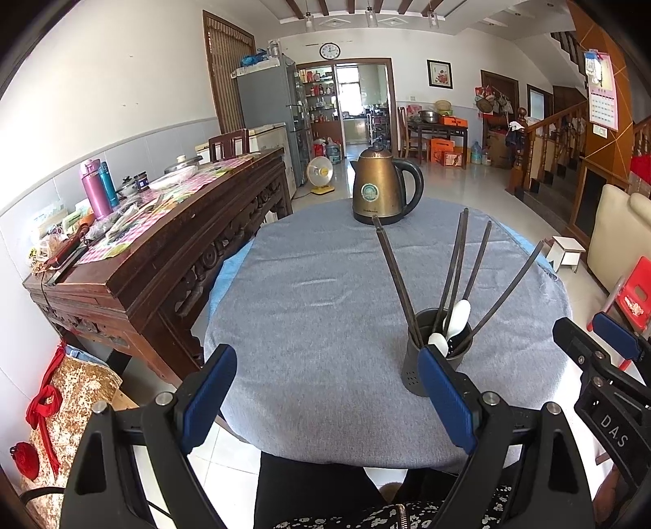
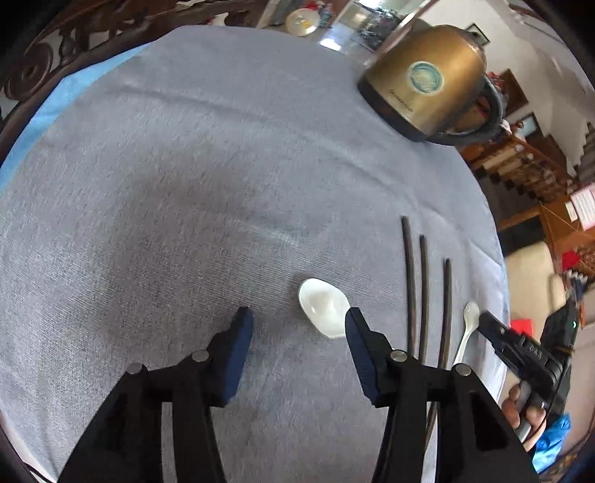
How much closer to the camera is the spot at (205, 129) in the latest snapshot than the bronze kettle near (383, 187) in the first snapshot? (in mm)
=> 501 mm
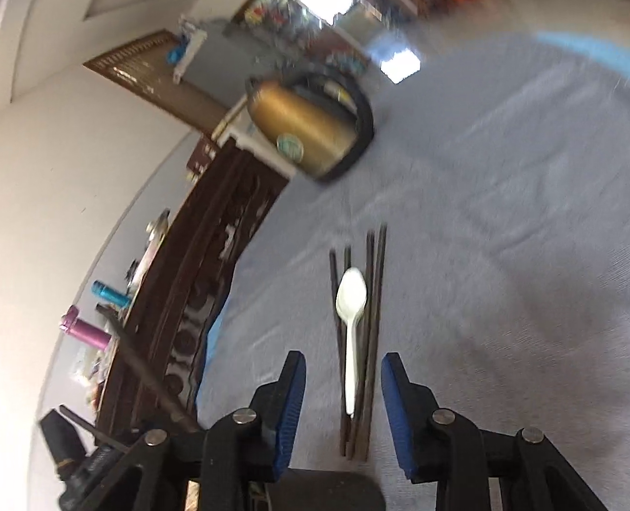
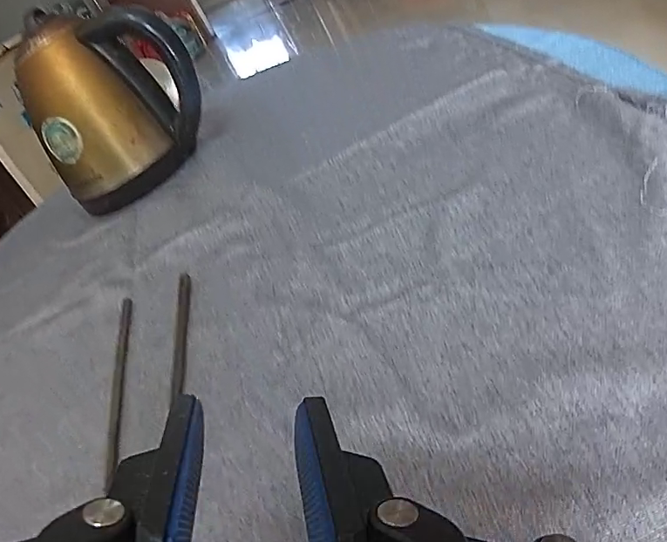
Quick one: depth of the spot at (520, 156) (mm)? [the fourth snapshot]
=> 332 mm
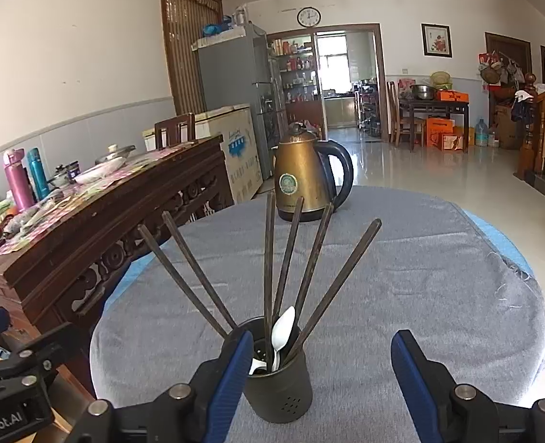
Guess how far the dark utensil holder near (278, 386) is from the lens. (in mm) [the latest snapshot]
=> 242 mm
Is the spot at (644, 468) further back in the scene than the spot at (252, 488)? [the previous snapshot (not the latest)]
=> nope
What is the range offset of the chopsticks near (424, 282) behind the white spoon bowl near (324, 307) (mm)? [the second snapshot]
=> 60 mm
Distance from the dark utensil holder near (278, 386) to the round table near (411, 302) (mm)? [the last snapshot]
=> 267 mm
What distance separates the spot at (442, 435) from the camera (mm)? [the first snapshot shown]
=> 250 mm
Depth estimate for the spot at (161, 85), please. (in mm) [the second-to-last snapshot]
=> 545 mm
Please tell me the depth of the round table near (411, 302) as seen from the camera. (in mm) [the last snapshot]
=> 405 mm
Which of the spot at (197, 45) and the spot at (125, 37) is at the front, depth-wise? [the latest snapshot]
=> the spot at (125, 37)
